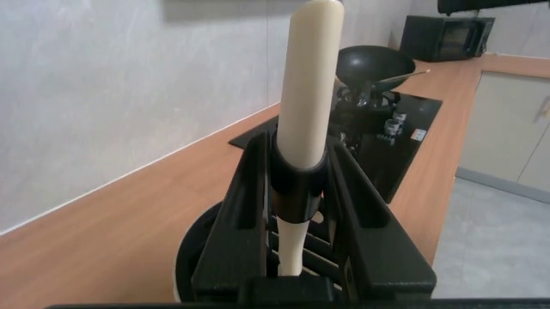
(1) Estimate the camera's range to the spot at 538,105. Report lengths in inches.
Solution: 55.0 in
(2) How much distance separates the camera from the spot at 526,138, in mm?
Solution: 1479 mm
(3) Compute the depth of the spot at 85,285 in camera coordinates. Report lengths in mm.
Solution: 391 mm
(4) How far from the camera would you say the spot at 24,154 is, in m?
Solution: 0.493 m
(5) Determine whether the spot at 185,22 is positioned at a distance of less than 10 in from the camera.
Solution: no
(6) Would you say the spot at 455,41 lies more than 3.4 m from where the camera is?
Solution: no
